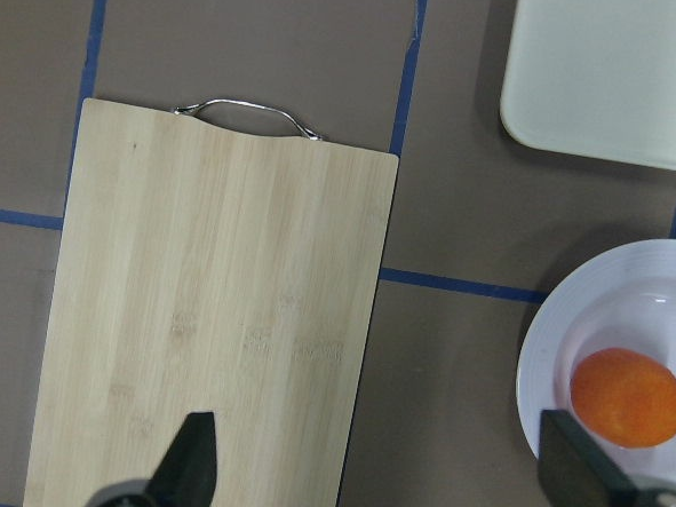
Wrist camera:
How far apart are the jaw tips and the orange at pixel (627, 395)?
1) 0.14 metres
2) 0.30 metres
2
Robot self-check: advance 0.5 metres in gripper direction; still short of the white round plate at pixel (629, 300)?
1) Yes
2) No
2
Which way to the white round plate at pixel (629, 300) from the tool tip, left or right?
1) left
2) right
2
